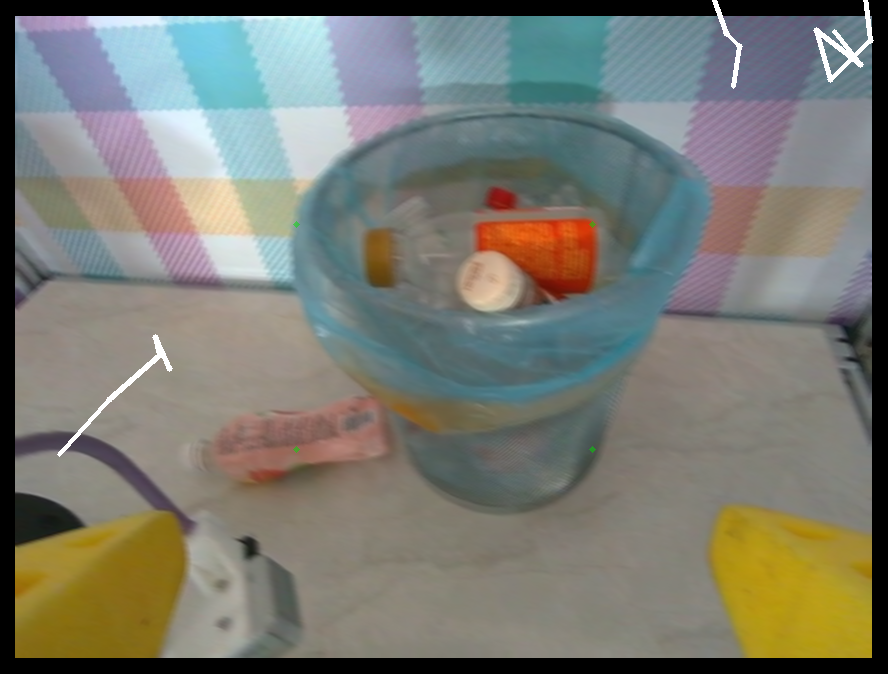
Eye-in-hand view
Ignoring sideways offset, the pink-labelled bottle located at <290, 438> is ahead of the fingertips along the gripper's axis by 34.7 cm.
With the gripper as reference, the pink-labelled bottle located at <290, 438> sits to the left.
